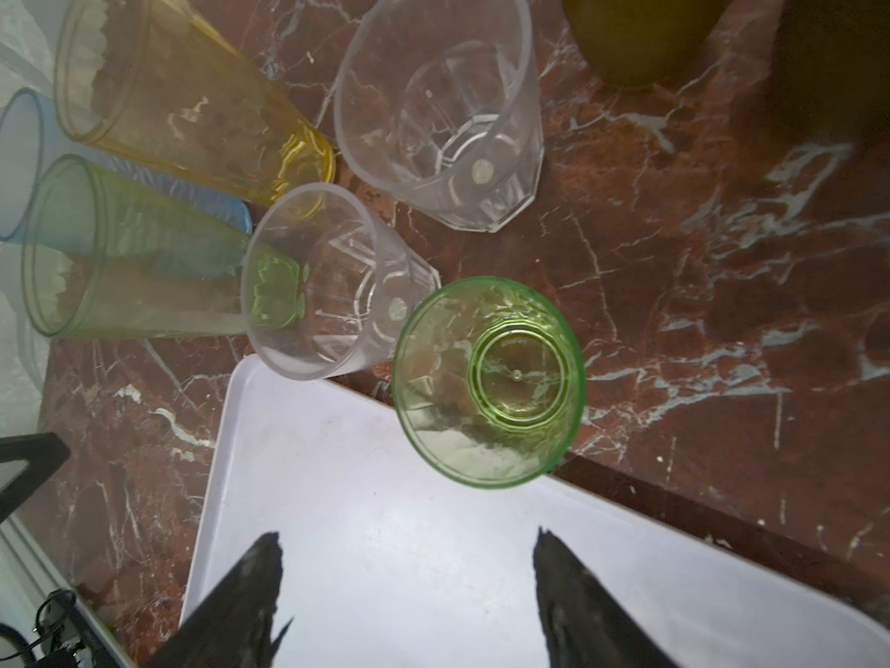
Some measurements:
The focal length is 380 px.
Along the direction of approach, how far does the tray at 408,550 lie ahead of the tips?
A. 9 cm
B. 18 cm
A
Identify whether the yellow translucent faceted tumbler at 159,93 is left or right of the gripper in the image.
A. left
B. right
A
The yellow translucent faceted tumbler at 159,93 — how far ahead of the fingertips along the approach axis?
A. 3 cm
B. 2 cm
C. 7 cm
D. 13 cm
D
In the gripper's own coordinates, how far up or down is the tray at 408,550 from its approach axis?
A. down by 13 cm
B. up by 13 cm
A
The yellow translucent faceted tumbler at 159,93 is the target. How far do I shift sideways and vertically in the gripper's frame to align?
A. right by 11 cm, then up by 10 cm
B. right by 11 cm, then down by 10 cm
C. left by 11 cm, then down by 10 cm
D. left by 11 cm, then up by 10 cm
D
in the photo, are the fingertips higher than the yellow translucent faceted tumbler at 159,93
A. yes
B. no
B
